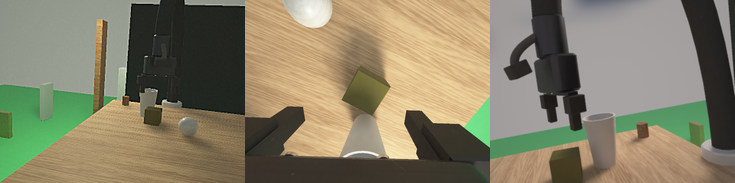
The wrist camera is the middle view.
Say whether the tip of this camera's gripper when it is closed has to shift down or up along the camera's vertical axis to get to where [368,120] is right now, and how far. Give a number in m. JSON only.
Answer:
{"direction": "down", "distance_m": 0.029}

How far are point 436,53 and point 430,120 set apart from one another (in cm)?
14.7

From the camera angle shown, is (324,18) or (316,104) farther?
(316,104)

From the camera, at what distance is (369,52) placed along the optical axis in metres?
0.186

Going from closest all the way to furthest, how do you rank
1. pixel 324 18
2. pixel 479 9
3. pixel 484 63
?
pixel 324 18 → pixel 479 9 → pixel 484 63

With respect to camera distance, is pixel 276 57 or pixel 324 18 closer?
pixel 324 18

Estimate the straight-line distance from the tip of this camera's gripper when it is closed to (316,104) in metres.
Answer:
0.140

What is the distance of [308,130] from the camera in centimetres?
23.5

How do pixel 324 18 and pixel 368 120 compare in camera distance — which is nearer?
pixel 324 18

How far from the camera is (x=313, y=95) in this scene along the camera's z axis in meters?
0.210

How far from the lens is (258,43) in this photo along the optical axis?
184 millimetres

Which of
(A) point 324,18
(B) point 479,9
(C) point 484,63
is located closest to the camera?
(A) point 324,18

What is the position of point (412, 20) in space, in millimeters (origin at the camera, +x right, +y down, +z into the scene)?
(68, -109, 172)

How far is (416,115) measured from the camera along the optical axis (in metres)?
0.093

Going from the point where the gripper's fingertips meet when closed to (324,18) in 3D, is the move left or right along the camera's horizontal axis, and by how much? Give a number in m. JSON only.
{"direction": "left", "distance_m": 0.043}

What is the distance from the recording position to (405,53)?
0.612 feet

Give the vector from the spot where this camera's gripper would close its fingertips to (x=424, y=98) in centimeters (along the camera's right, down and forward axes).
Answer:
(11.9, -0.8, 10.5)

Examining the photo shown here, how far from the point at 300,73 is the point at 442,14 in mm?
248

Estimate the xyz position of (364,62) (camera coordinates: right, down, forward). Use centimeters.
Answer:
(-0.6, -4.9, 19.1)

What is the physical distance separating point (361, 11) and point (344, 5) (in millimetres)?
26

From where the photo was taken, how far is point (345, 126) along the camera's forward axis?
23.1cm

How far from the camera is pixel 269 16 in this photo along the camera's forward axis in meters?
0.172

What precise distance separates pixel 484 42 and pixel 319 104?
0.302 meters

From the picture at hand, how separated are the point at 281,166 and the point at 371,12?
199 mm

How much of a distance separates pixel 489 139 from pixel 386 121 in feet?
6.355

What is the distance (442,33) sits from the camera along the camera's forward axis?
0.177m

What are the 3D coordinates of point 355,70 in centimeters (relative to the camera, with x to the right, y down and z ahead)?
(-2.1, -3.6, 19.6)
